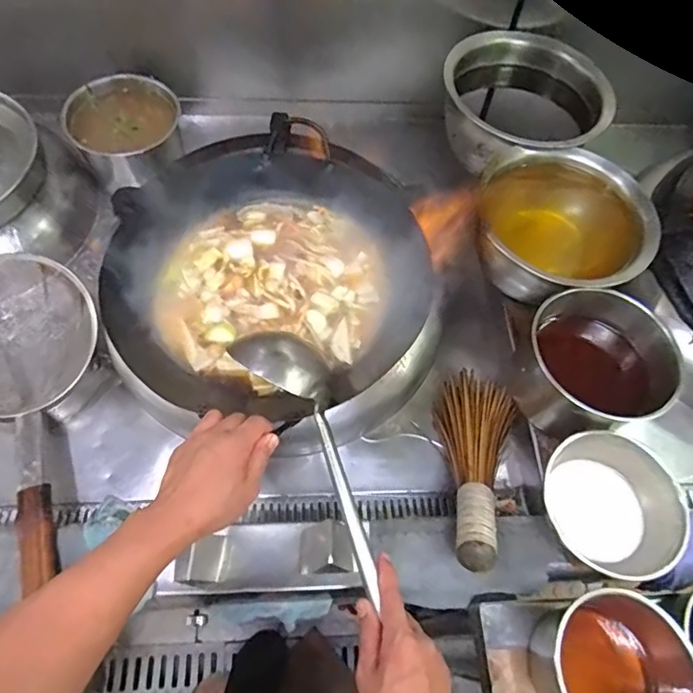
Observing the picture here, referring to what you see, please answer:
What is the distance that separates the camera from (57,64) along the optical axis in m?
0.97

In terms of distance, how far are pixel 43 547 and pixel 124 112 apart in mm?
713

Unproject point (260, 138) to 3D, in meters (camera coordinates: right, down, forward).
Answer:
(-0.143, -0.346, 0.853)

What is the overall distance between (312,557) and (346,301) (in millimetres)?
346

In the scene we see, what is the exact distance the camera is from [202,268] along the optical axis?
753 millimetres

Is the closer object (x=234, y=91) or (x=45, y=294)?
(x=45, y=294)

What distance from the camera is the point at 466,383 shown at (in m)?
0.78

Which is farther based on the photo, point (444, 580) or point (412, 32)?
point (412, 32)

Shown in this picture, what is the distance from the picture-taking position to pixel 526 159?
767mm

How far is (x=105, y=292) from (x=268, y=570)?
410 mm

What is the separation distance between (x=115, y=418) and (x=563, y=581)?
0.68m

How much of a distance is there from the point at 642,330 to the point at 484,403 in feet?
0.75

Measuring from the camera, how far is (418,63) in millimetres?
1015

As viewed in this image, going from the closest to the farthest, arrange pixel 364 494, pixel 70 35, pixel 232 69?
pixel 364 494, pixel 70 35, pixel 232 69

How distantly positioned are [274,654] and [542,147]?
1.26 metres

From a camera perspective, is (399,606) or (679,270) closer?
(399,606)

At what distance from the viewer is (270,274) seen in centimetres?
76.2

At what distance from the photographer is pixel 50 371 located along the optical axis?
29.60 inches

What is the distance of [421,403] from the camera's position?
813 mm

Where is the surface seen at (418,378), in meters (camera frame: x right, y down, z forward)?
(0.113, 0.050, 0.796)

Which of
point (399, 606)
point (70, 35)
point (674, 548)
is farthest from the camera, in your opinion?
point (70, 35)

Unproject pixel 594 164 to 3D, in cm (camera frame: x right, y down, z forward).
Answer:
(35.4, -26.0, 73.2)

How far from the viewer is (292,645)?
1276 mm
